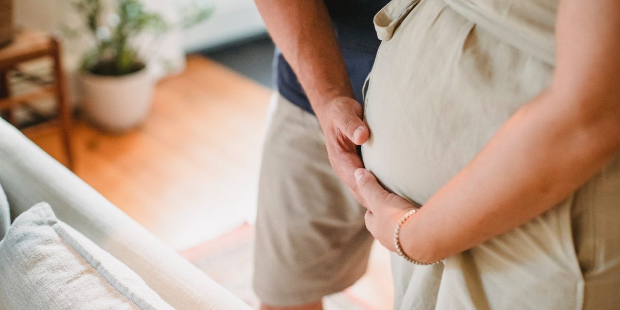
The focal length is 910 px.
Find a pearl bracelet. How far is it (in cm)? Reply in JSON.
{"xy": [399, 242], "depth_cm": 137.6}
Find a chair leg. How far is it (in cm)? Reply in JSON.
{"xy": [62, 102], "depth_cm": 259.9}
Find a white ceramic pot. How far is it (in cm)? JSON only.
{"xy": [117, 99], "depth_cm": 290.2}
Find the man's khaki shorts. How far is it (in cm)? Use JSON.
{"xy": [304, 216], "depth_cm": 170.4}
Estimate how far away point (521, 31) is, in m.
1.260
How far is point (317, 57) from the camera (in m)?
1.548
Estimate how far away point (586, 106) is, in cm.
120.7
